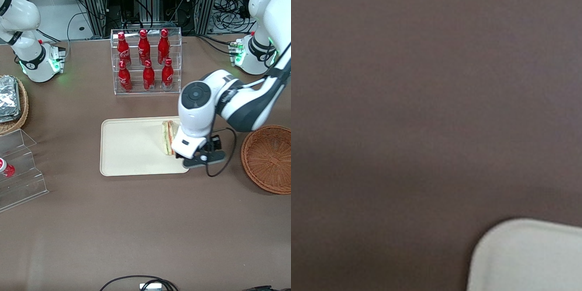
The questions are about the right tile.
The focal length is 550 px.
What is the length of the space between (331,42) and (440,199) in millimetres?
126

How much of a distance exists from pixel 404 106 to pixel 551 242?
0.423 ft

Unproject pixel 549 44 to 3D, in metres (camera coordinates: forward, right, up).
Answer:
(0.339, 0.070, 0.063)

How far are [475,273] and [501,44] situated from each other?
14.8 centimetres

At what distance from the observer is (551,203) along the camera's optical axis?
0.346 metres

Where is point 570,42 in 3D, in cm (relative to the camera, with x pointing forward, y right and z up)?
(33.7, 8.3, 6.4)

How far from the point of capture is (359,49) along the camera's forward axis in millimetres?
359

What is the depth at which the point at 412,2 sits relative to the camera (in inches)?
13.81

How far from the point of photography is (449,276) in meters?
0.361

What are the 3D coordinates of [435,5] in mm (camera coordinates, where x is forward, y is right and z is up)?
(349, -1, 90)

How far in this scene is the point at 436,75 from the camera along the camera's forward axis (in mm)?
352

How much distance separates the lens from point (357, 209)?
1.204 ft

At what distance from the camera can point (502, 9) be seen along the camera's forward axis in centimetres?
34.2

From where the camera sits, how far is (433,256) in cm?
36.1

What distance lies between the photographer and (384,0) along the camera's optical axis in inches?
13.92

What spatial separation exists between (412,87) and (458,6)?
60 mm
